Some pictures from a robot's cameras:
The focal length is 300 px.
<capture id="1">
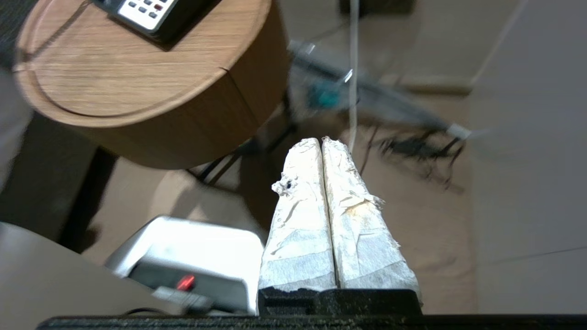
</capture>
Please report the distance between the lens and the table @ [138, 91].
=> The table @ [138, 91] sits about 38.1 cm away.
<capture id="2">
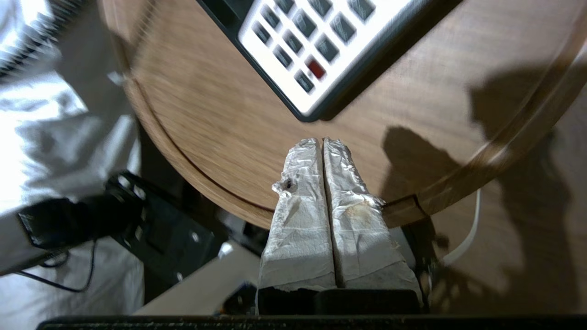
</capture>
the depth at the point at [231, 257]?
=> It's 47.0 cm away.
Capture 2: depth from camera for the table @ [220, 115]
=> About 27.6 cm.
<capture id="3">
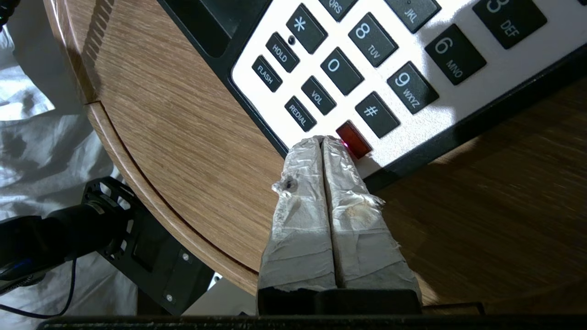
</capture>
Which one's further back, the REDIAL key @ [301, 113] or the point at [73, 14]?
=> Looks like the point at [73, 14].
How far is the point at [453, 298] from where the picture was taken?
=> 15.0 cm from the camera.
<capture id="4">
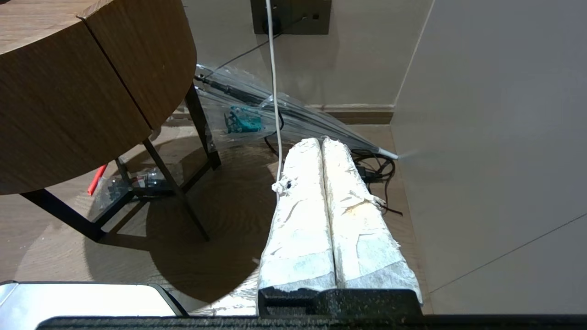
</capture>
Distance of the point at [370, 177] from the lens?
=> The depth is 86.4 cm.
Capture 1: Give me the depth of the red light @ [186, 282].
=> It's 62.9 cm away.
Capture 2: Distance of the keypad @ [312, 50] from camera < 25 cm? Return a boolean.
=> true
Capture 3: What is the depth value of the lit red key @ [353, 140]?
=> Looks like 11.2 cm.
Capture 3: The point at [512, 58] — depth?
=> The camera is 7.6 cm from the point at [512, 58].
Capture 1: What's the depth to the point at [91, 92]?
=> Its depth is about 40.0 cm.
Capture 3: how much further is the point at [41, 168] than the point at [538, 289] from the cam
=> About 42.8 cm.
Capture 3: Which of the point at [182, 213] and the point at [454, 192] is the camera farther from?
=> The point at [182, 213] is further away.
